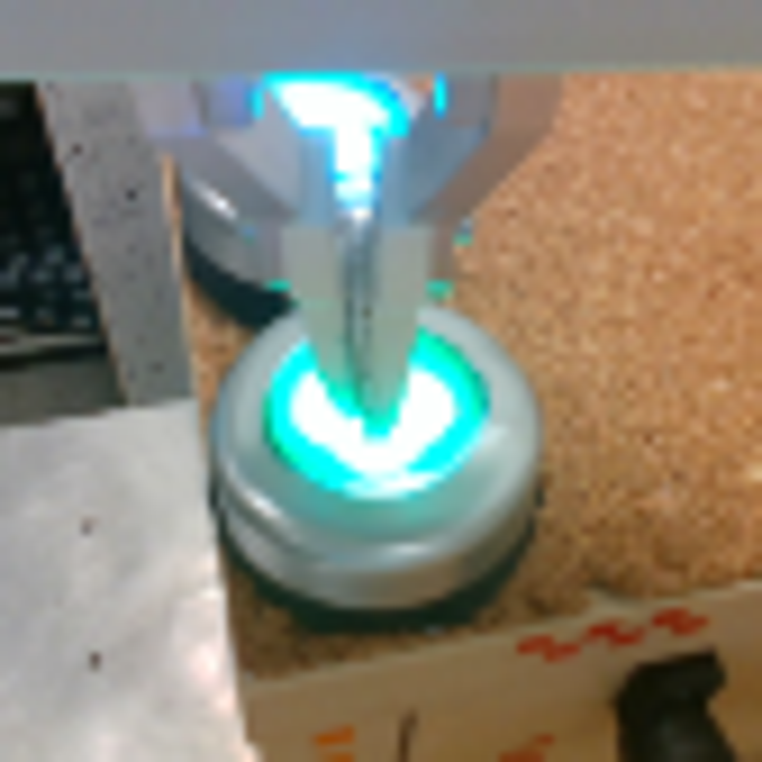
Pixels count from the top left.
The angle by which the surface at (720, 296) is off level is 0°.
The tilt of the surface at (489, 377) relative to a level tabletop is 8°.
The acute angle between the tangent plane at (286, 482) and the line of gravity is 67°.
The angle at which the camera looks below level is 53°.
